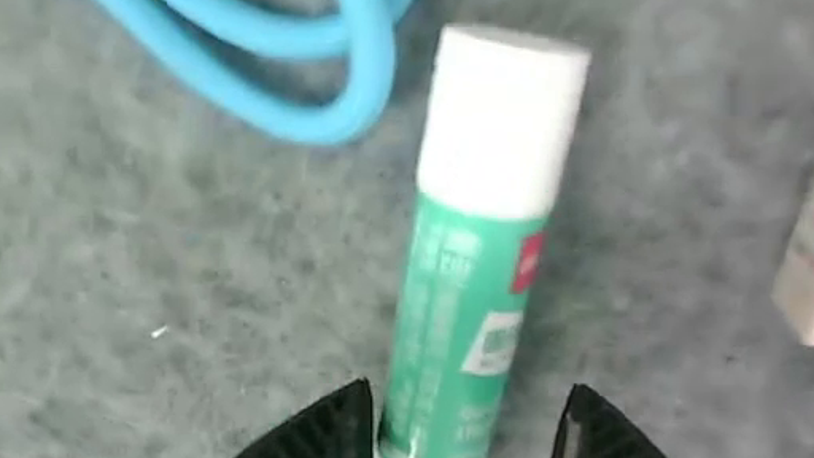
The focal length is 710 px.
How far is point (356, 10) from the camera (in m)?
0.10
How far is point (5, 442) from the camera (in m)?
0.14
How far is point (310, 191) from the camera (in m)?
0.12
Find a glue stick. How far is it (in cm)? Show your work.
Location: (485, 264)
Edge pixels: (404, 271), (526, 298)
Span in the image = sqrt((526 - 404)^2 + (298 - 271)^2) = 125 px
True span: about 2.0 cm
Depth = focal length * true span / span in the image = 710 * 2.0 / 125 = 11.4 cm
